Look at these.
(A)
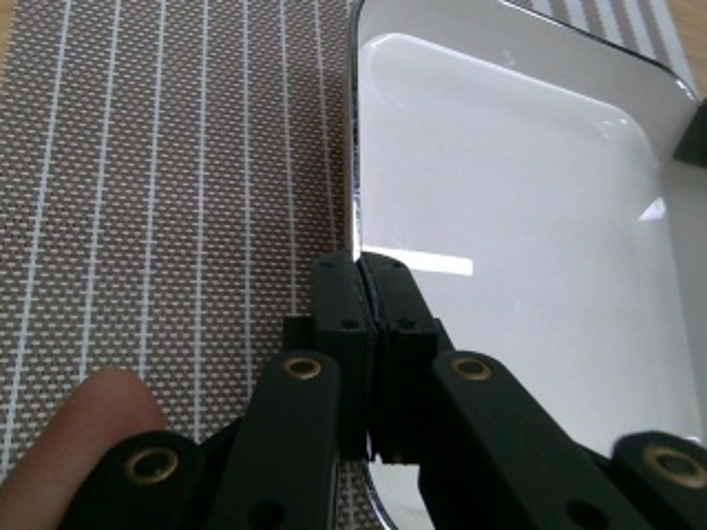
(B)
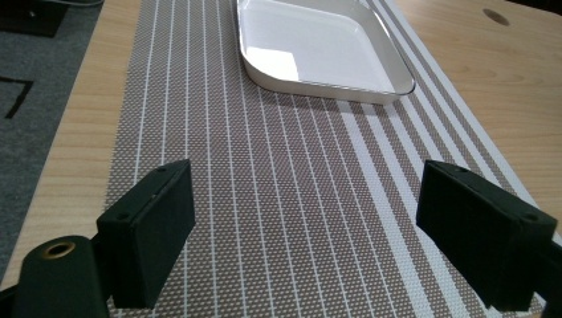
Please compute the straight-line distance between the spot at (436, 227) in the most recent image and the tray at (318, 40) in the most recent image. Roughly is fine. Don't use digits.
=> Nine inches
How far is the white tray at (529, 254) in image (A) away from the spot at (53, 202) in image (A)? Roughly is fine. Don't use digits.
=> Five inches
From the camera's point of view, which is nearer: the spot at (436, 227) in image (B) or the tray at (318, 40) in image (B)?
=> The spot at (436, 227) in image (B)
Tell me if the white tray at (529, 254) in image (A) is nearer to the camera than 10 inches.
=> Yes
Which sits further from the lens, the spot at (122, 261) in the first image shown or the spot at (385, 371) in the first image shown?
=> The spot at (122, 261) in the first image shown
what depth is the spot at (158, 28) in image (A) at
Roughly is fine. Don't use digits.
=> Five inches
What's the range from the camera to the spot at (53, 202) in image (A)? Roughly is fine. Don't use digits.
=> Four inches
